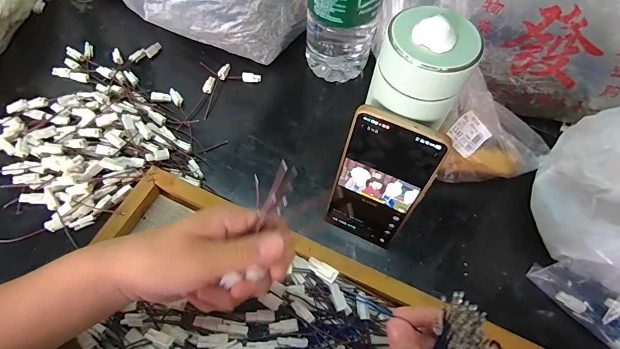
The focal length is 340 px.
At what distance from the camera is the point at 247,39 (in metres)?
0.477

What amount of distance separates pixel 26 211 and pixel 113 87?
0.617ft

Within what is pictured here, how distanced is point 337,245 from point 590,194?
0.938ft

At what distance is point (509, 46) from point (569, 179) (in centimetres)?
17.3

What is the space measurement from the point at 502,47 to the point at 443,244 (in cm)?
25.5

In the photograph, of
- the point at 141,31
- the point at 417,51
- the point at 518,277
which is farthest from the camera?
the point at 141,31

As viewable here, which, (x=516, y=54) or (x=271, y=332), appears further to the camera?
(x=516, y=54)

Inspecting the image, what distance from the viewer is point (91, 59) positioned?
512 mm

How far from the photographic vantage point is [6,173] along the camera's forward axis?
41.3 centimetres

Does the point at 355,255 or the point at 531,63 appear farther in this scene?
the point at 531,63

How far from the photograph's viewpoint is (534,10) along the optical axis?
0.390 m

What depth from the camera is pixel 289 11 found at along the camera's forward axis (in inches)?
18.74

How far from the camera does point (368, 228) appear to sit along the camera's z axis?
375 mm

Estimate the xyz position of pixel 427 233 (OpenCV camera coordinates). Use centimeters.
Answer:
(13.6, 6.8, 39.7)

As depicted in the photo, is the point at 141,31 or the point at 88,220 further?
the point at 141,31

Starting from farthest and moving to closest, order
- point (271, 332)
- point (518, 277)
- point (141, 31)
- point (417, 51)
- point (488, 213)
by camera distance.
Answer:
1. point (141, 31)
2. point (488, 213)
3. point (518, 277)
4. point (271, 332)
5. point (417, 51)

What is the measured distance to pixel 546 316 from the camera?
0.362 m

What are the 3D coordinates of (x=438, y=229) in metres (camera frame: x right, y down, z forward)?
(0.151, 0.065, 0.401)

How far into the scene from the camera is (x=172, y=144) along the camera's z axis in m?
0.435

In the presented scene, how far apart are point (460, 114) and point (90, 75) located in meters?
0.501

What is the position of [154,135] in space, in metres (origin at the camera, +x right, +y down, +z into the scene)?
(-0.198, -0.050, 0.437)

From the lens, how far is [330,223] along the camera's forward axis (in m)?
0.396

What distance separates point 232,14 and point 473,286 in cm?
44.3
